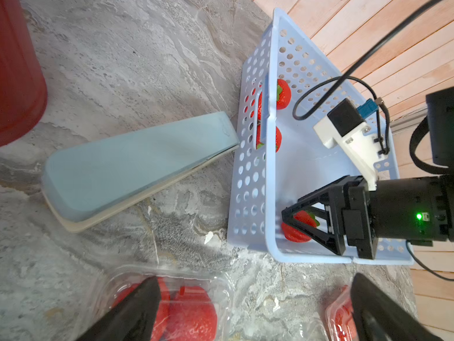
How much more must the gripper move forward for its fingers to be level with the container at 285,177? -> 19.2 centimeters
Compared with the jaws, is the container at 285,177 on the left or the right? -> right
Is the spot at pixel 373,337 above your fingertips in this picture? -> no
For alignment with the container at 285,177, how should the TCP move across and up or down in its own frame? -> right by 4.6 centimeters; down by 4.9 centimeters
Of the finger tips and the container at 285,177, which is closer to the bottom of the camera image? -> the finger tips
